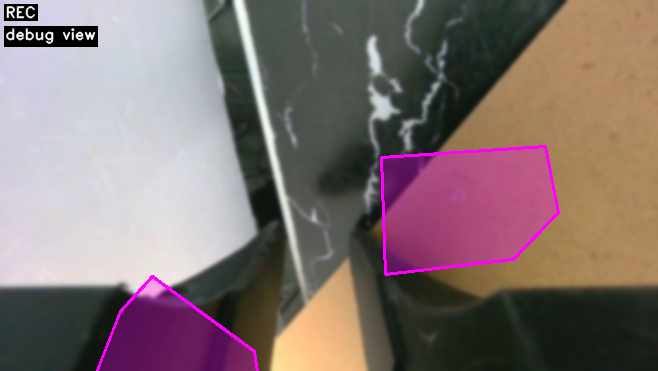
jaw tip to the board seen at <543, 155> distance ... 9.0 cm.
